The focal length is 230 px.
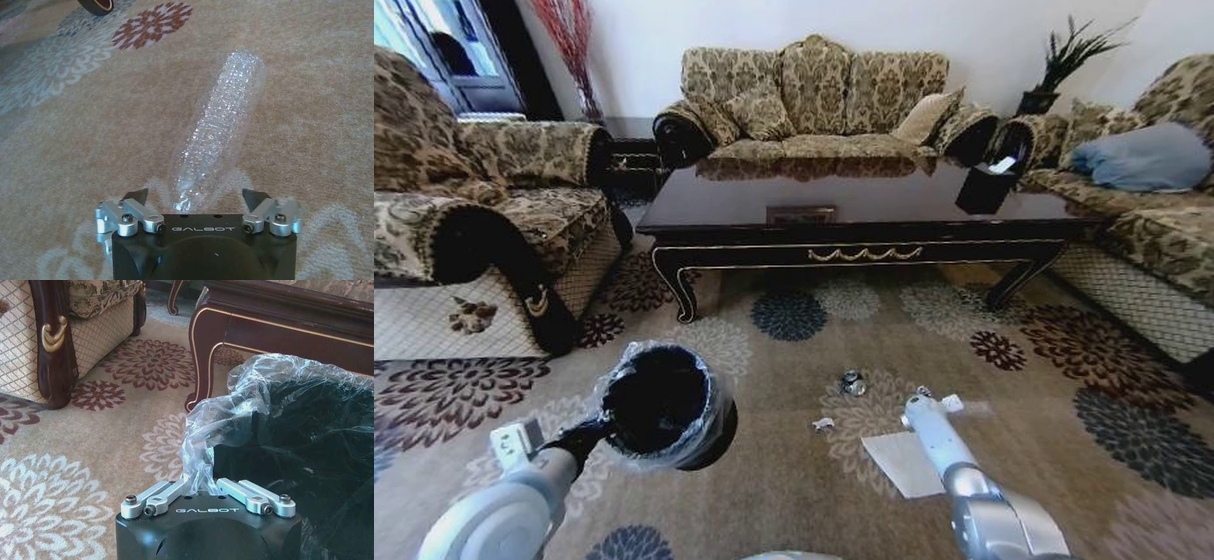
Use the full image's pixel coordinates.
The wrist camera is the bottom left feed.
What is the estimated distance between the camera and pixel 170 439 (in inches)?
31.98

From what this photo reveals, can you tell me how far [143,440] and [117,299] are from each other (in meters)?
0.609

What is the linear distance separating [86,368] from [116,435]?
35.6cm

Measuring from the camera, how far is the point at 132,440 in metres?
0.779

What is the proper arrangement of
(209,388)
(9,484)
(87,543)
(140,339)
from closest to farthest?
(87,543) → (9,484) → (209,388) → (140,339)

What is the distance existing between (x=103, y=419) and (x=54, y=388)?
0.624 ft

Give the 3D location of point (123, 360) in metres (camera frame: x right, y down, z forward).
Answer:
(-0.328, -0.322, 1.180)

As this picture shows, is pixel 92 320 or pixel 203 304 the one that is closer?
pixel 203 304

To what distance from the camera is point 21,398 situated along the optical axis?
840 millimetres

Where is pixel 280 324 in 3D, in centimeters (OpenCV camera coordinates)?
(27.7, -29.2, 67.9)

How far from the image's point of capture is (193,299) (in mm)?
2386

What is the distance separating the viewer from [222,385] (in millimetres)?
1156

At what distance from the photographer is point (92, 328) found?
35.63 inches

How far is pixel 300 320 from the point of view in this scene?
0.662 meters

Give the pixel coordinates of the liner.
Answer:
[233,409]

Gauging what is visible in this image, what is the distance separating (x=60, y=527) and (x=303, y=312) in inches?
33.19

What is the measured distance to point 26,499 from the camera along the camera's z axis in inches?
22.50
